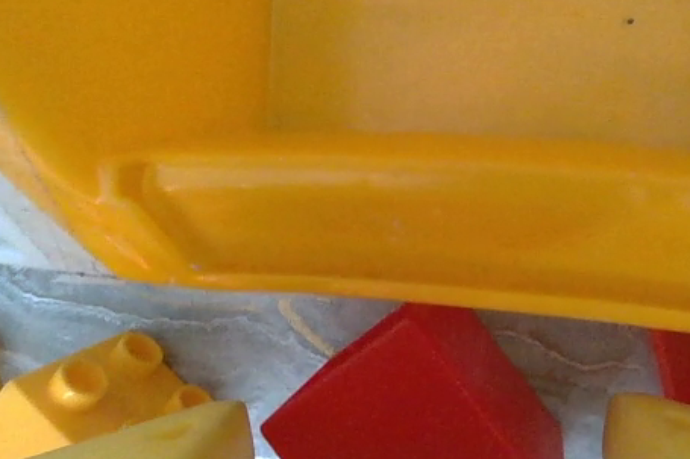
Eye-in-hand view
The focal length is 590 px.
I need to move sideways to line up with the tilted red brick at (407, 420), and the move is 0.3cm left.
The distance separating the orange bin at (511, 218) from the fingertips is 4.2cm.
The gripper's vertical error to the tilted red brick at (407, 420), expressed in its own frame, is 0.5cm up.
